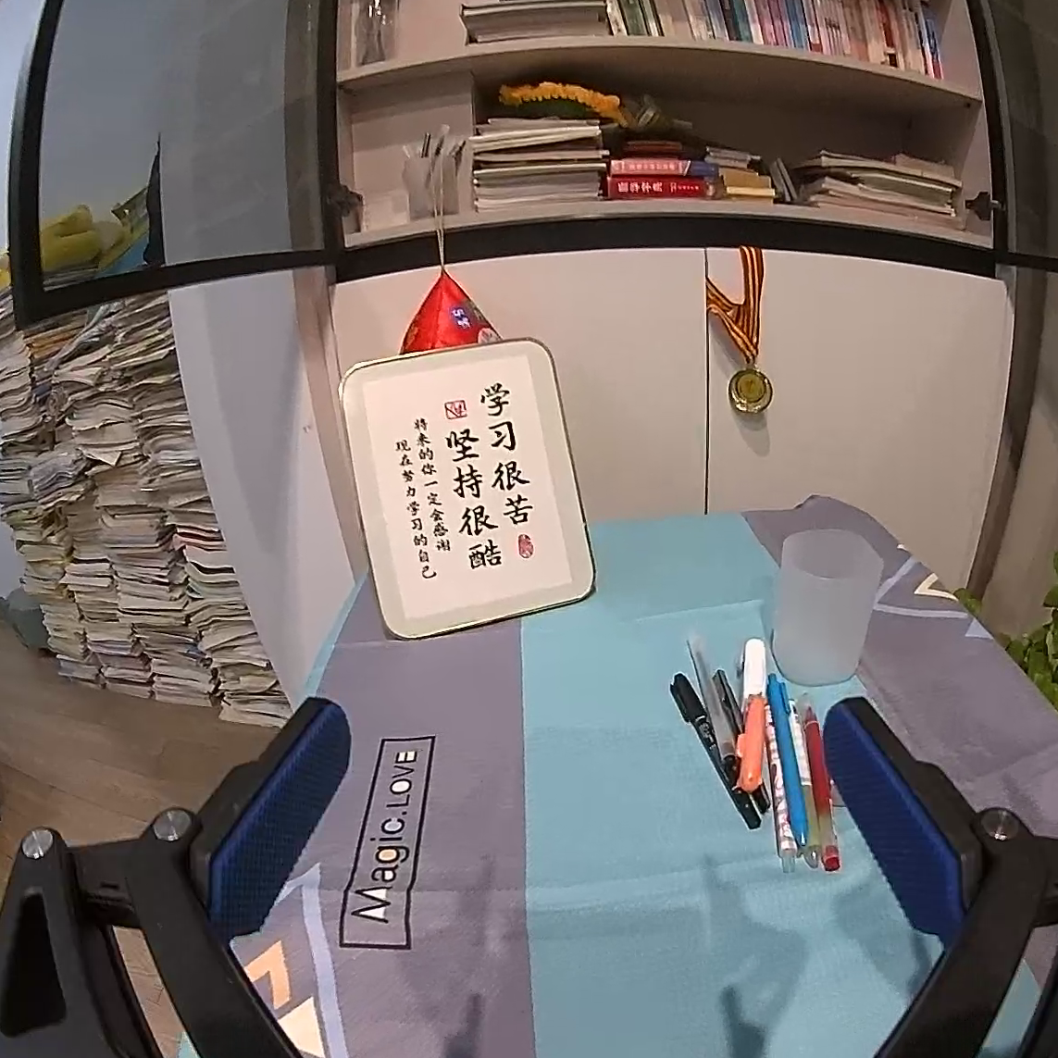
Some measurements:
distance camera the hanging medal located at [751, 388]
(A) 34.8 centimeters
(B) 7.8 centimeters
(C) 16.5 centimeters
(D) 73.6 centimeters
D
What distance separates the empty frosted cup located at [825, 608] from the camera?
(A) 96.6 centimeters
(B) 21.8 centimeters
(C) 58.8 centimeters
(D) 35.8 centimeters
D
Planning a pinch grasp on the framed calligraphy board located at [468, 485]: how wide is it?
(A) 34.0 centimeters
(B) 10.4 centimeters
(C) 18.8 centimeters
C
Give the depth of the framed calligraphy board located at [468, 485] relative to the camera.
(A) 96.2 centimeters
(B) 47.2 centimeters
B
